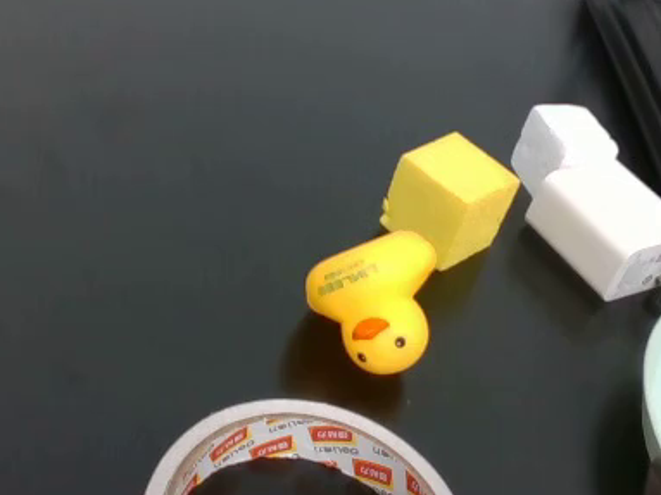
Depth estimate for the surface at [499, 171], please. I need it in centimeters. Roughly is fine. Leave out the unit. 42
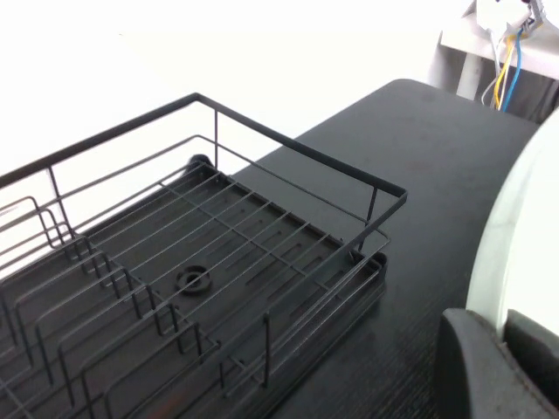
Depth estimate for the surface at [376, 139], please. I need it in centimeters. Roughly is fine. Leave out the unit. 86
